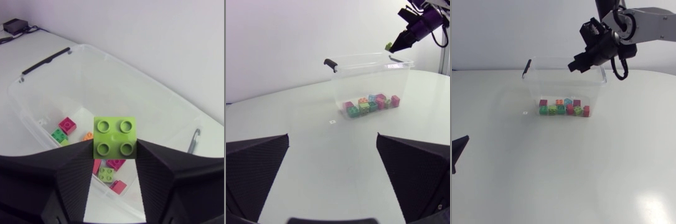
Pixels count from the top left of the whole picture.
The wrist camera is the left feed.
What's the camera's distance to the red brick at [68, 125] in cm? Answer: 32.8
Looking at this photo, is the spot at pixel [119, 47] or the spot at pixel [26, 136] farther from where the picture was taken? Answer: spot at pixel [119, 47]
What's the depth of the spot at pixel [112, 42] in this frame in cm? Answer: 51.0
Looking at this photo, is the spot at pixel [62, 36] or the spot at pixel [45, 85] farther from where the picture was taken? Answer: spot at pixel [62, 36]
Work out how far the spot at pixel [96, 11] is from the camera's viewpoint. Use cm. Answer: 44.1
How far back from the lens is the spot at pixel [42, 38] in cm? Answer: 61.3
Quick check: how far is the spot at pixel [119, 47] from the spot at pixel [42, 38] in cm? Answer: 44.1
